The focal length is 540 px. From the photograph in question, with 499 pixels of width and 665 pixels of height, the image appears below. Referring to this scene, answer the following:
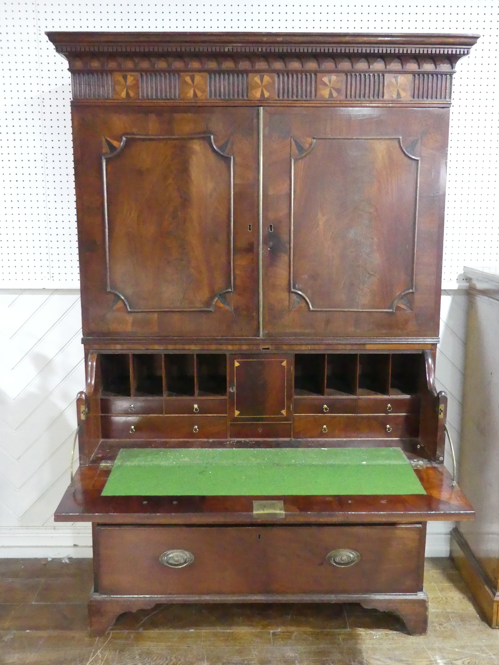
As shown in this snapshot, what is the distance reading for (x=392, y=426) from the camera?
248 cm

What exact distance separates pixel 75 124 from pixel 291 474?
5.45 feet

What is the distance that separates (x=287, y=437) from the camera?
8.09ft

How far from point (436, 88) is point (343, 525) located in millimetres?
1807

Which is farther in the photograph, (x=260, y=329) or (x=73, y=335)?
(x=73, y=335)

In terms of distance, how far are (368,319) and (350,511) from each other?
0.81m

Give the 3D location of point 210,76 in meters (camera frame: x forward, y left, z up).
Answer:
(2.17, 0.16, 1.03)

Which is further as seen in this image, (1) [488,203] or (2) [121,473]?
(1) [488,203]

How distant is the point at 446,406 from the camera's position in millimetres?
2230

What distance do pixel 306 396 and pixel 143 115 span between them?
138cm

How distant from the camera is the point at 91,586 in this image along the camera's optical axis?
274cm

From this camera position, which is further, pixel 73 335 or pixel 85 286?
pixel 73 335

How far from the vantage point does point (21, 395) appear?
289cm

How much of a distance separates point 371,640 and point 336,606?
0.78 ft

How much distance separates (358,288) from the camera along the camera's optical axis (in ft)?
7.54

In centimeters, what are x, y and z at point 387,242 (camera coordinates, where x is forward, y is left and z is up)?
(227, -58, 38)

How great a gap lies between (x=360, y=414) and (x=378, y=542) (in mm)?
550

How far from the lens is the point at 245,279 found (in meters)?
2.28

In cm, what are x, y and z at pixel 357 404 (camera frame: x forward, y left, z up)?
(245, -49, -33)

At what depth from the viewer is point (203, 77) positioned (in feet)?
7.12

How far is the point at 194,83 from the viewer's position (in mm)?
2172
